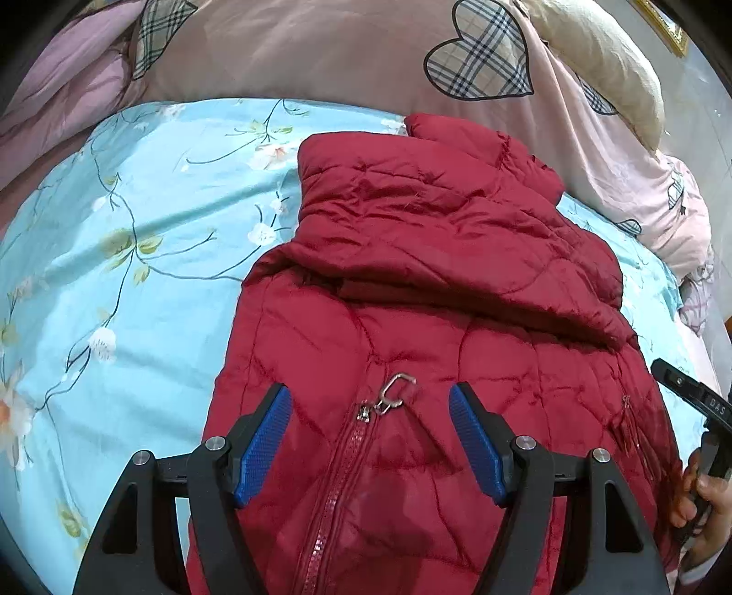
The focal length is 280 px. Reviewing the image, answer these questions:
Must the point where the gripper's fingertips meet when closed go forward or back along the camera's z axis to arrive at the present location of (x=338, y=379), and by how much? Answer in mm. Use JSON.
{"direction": "forward", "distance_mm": 31}

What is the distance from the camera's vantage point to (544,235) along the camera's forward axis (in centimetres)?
23.3

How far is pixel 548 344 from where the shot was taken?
22.2cm

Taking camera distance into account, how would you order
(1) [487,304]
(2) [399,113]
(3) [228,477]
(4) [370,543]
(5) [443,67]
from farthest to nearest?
1. (2) [399,113]
2. (5) [443,67]
3. (1) [487,304]
4. (4) [370,543]
5. (3) [228,477]

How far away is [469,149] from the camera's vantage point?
32.6cm

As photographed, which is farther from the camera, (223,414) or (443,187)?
(443,187)

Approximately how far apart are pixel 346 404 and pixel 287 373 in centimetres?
3.7

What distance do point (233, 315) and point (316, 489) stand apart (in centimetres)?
12.9

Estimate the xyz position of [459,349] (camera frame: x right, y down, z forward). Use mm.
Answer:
(61, 28, 191)

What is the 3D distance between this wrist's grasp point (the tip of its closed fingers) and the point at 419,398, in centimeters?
4.1

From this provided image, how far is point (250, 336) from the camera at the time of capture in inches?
6.37

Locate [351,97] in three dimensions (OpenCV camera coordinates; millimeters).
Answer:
(-27, -311, 348)

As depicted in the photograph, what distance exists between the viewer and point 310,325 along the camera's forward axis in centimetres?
17.5

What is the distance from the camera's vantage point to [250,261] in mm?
227

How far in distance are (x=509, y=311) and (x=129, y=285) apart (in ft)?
0.98

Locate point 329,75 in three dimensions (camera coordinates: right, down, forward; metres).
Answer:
(-0.058, -0.337, 0.319)

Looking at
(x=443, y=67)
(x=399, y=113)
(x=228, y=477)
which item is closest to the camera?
(x=228, y=477)

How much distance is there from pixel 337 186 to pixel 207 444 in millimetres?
189

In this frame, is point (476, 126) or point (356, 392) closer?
point (356, 392)

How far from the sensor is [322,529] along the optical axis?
0.11 meters

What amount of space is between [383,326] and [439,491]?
108 millimetres

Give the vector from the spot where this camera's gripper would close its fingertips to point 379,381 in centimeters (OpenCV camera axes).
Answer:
(0.6, 0.9, 3.9)

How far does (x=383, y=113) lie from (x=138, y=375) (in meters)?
0.45

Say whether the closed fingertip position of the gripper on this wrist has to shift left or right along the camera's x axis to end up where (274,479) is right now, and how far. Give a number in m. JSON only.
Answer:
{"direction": "left", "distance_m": 0.046}

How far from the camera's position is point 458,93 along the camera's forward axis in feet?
1.12

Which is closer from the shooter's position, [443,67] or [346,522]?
[346,522]

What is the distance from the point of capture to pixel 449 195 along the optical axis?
217 millimetres
